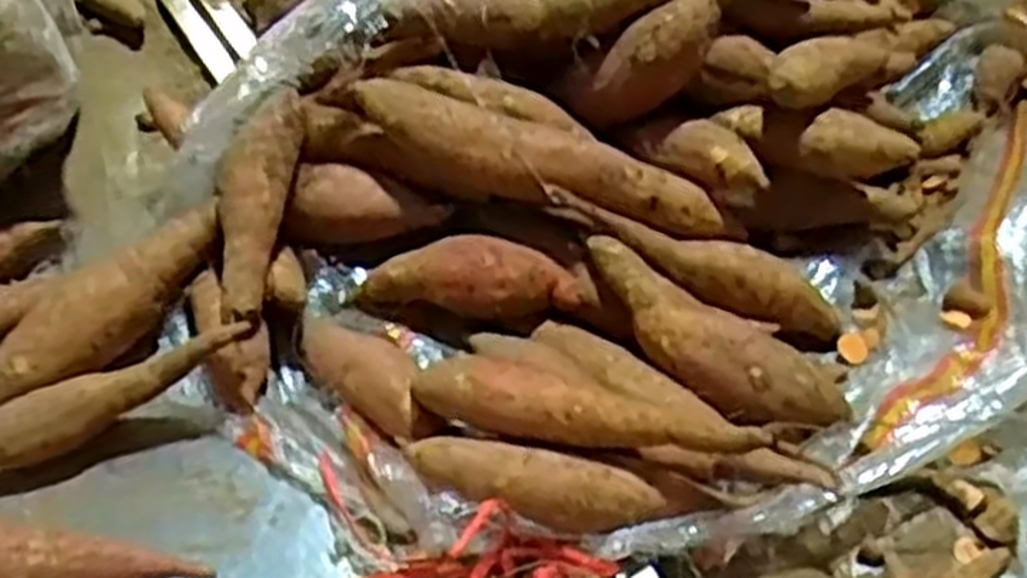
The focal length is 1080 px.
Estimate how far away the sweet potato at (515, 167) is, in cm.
63.8
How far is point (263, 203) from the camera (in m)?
0.611
